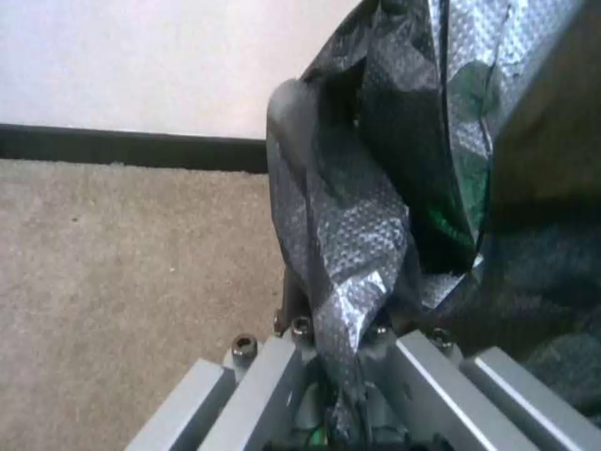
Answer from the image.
how far behind pixel (75, 413), depth-wise, is pixel (165, 258)? Measure in mm.
around 136 millimeters

what's the real distance pixel (95, 114) to pixel (184, 126)
Measure in mm.
around 149 millimeters

Tell me whether pixel (181, 264) is closer to the camera than pixel (184, 126).
yes

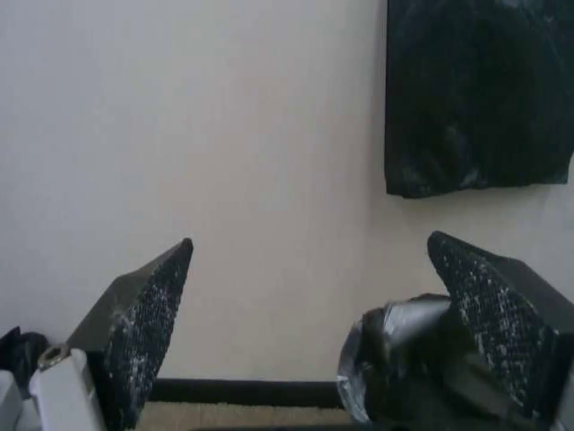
how far behind pixel (481, 157), depth-wise, is pixel (323, 267)? Measure in mm.
around 149 millimeters

what's the real distance pixel (163, 230) to pixel (323, 267)
Measure in mm.
around 330 millimeters

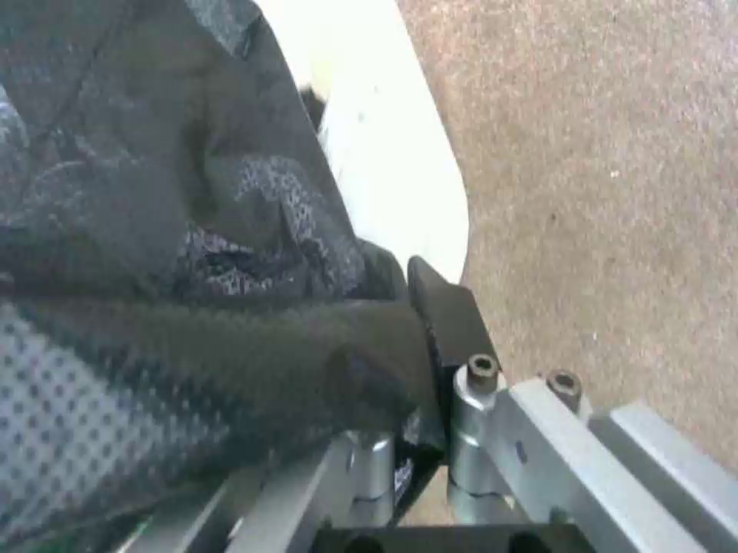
how far behind pixel (637, 355), depth-wise, is pixel (450, 65)? Measure in mm.
around 105 millimeters

what's the real distance pixel (503, 203) to pixel (637, 355)
Measure in mm.
around 145 millimeters

